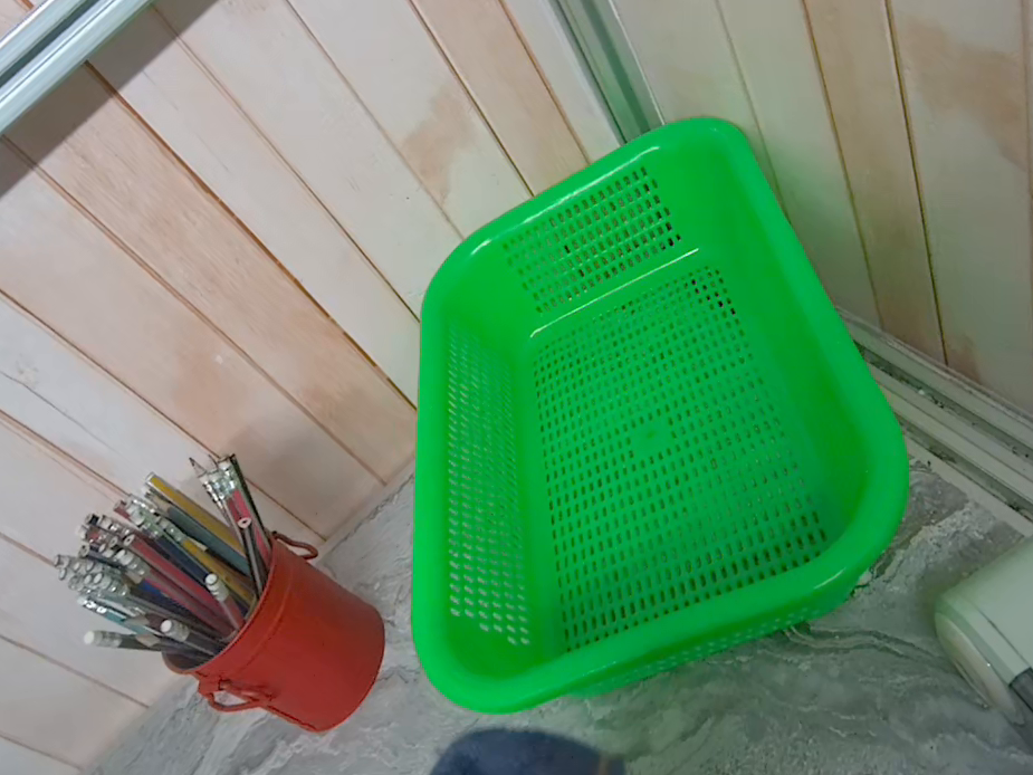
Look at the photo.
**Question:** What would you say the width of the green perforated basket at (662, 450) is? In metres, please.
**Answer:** 0.27 metres

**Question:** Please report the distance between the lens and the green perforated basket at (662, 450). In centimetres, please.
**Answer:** 52 centimetres

